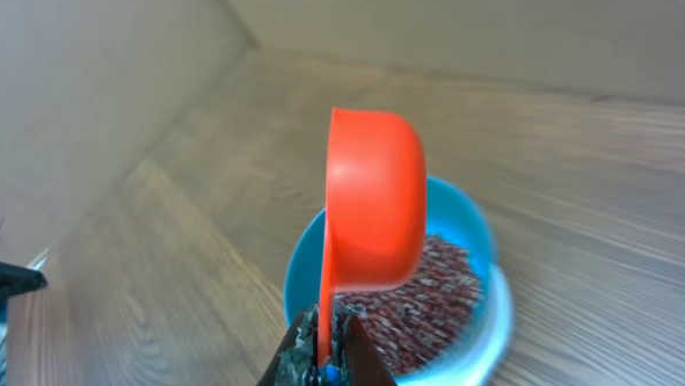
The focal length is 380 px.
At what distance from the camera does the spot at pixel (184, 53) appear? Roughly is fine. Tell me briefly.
It's 35 inches away.
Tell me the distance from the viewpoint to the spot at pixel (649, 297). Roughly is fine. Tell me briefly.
Approximately 11 inches.
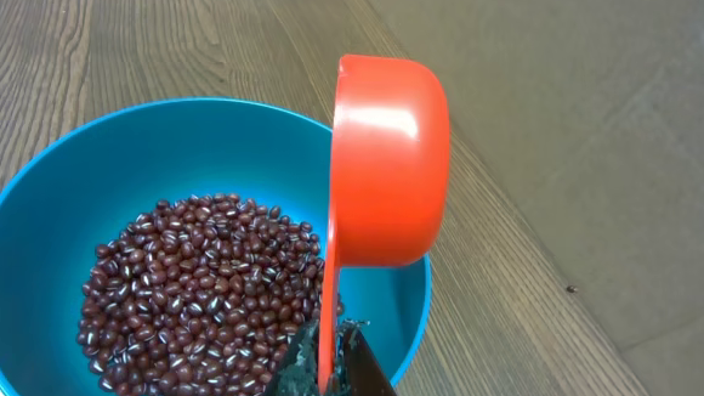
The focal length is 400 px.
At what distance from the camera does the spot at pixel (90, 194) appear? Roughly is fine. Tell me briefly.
It's 7 inches away.
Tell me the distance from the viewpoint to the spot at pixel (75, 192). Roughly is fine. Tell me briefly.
Approximately 7 inches.
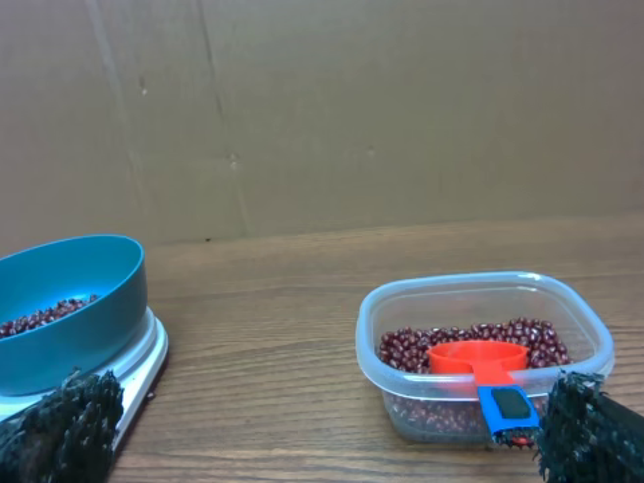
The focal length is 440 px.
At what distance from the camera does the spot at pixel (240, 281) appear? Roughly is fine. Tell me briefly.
It's 21 inches away.
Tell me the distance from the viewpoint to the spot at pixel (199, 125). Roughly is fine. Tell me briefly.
Approximately 23 inches.
